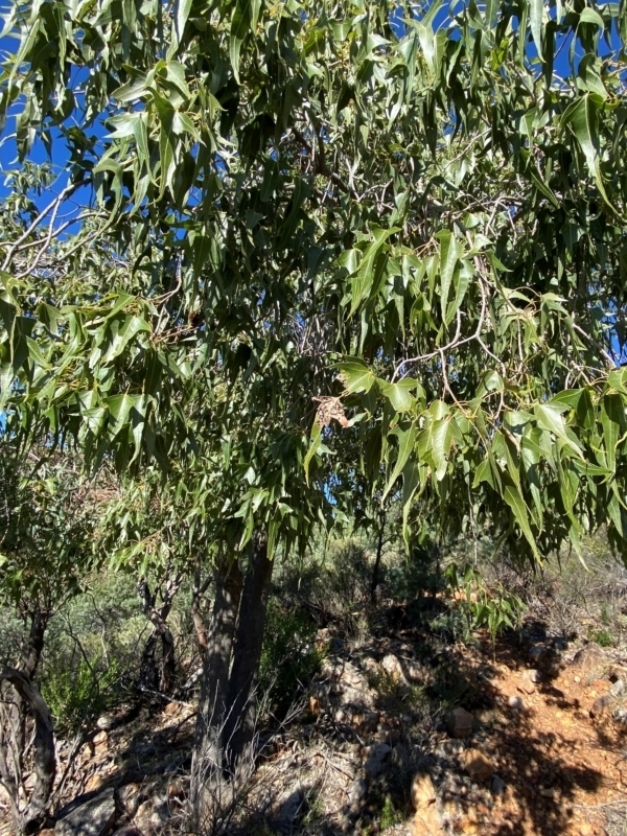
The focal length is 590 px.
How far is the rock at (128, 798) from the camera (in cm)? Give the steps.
Edges: (129, 783), (129, 818)
True size ~ 23.0 cm
Size in pixels = 818 - 783 = 35 px
Depth = focal length * true size / size in pixels = 590 * 23.0 / 35 = 387.7 cm
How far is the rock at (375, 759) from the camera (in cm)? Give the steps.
Edges: (384, 743), (367, 778)
True size ~ 27.2 cm
Size in pixels = sqrt((384 - 367)**2 + (778 - 743)**2) = 39 px
Depth = focal length * true size / size in pixels = 590 * 27.2 / 39 = 411.5 cm
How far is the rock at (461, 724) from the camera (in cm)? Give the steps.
Edges: (461, 707), (461, 738)
True size ~ 24.3 cm
Size in pixels = 738 - 707 = 31 px
Depth = focal length * true size / size in pixels = 590 * 24.3 / 31 = 462.5 cm
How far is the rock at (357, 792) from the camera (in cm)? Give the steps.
Edges: (361, 776), (354, 804)
True size ~ 19.2 cm
Size in pixels = sqrt((361 - 354)**2 + (804 - 776)**2) = 29 px
Depth = focal length * true size / size in pixels = 590 * 19.2 / 29 = 390.6 cm
